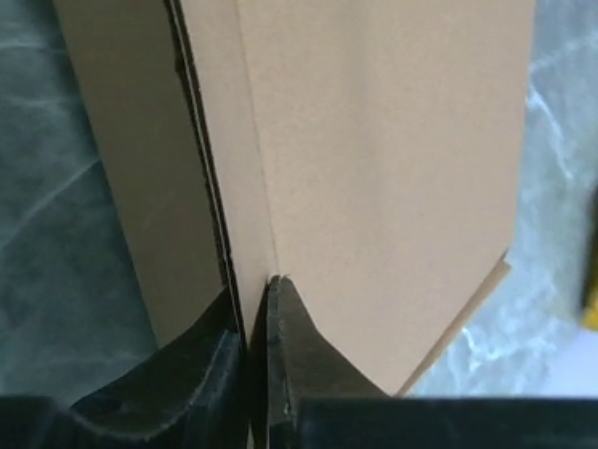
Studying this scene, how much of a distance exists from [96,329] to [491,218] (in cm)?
20.8

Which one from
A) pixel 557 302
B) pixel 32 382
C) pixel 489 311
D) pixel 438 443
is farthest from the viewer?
pixel 557 302

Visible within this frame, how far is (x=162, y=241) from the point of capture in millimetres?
194

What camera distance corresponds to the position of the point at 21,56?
0.588ft

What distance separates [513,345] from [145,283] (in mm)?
447

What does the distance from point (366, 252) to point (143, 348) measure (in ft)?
0.311

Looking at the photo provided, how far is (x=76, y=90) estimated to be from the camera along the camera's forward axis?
19.5 cm

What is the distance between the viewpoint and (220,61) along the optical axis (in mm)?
126

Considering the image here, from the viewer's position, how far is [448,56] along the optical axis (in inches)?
9.48

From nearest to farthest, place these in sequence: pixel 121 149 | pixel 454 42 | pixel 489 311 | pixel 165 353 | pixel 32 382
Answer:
1. pixel 165 353
2. pixel 121 149
3. pixel 32 382
4. pixel 454 42
5. pixel 489 311

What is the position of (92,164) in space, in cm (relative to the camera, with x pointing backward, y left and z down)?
(-20.7, 6.9, -2.0)

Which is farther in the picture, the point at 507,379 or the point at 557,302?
the point at 557,302

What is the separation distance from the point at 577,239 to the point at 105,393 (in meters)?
0.651

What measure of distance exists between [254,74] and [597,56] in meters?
0.483

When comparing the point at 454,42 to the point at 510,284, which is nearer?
the point at 454,42

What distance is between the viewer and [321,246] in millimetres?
203

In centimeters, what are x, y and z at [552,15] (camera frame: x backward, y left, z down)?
(-45.1, -18.1, -15.0)

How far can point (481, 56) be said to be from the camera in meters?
0.265

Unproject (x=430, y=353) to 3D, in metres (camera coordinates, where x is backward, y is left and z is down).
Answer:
(-0.306, -0.063, 0.062)

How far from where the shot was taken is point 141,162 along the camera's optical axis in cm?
18.1

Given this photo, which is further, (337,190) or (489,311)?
(489,311)

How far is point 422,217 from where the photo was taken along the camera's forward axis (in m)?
0.261

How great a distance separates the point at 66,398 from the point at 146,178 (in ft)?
0.310
